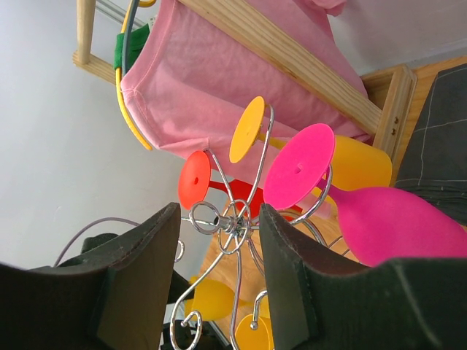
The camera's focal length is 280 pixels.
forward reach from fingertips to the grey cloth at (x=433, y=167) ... 208mm.
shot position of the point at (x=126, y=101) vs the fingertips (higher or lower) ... Higher.
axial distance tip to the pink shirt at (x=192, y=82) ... 254mm.
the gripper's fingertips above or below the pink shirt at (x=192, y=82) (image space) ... Below.
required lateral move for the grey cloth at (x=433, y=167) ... Right.
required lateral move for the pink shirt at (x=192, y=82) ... Left.
